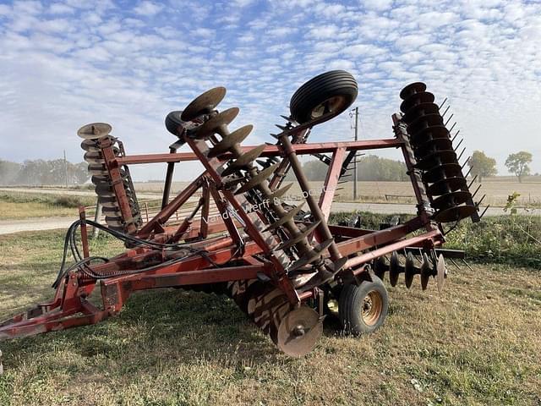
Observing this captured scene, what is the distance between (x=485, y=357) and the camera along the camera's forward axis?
3492 mm

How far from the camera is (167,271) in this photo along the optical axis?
3854 mm

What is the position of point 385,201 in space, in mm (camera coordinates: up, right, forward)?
(86, 7784, 25734)

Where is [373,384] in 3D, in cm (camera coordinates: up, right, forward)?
(-150, 85, 313)

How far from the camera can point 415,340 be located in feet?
12.7

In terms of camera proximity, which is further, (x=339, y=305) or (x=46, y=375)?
(x=339, y=305)

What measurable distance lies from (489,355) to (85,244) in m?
4.52

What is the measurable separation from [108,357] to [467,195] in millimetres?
4590

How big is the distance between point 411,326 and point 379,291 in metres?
0.55

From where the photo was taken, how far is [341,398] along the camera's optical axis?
294 cm

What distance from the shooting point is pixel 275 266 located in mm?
3346

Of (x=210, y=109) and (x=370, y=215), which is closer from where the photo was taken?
(x=210, y=109)

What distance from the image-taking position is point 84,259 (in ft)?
12.2

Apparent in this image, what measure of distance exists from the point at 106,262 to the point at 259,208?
2.09 meters

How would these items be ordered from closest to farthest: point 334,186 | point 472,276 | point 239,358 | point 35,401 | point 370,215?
point 35,401 < point 239,358 < point 334,186 < point 472,276 < point 370,215

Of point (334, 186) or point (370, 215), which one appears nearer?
point (334, 186)

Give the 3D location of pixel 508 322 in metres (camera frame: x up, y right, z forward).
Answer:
(-1.35, 2.68, 4.26)

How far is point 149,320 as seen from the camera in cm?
462

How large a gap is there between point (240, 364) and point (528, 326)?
3.21 m

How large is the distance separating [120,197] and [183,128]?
258 centimetres

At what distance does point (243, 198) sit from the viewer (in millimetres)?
3211

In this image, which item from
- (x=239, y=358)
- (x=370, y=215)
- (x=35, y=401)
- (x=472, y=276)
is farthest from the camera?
(x=370, y=215)

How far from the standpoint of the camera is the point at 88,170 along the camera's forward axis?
18.0 feet
